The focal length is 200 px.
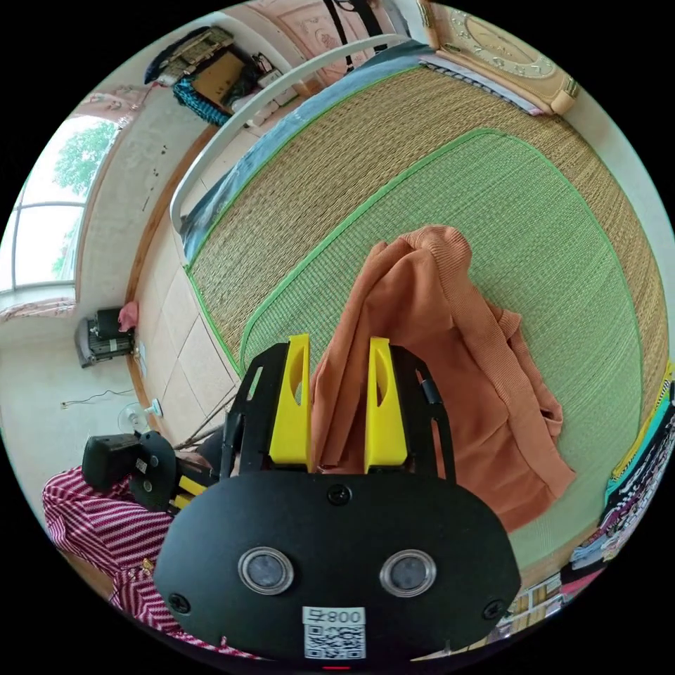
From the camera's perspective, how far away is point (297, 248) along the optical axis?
0.21 metres

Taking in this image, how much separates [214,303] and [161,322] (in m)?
1.89

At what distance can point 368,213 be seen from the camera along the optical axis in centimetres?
17.5

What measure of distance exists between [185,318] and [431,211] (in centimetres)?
161.6

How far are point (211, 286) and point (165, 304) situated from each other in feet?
5.80

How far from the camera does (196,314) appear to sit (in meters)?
1.14

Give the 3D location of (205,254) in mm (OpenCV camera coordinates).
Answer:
(-223, -151, 267)

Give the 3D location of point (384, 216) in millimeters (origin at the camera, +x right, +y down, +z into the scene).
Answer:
(48, -129, 170)

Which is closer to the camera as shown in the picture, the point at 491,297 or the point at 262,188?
the point at 491,297

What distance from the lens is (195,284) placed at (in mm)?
281

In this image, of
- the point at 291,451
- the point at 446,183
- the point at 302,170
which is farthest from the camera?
the point at 302,170

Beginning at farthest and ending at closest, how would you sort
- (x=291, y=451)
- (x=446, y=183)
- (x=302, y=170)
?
(x=302, y=170) → (x=446, y=183) → (x=291, y=451)

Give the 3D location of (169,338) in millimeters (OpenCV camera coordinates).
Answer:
(-1460, -54, 1327)

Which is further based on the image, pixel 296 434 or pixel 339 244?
pixel 339 244

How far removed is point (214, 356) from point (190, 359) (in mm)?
312

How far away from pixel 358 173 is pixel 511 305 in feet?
0.70

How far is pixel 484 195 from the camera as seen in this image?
0.13 meters

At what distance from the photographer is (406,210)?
16.2cm

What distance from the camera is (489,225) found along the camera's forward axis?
0.13 meters

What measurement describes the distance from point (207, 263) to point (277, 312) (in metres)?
0.18

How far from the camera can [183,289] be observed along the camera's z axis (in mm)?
1205

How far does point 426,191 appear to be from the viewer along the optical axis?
5.94 inches

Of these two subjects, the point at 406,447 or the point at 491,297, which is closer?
the point at 406,447
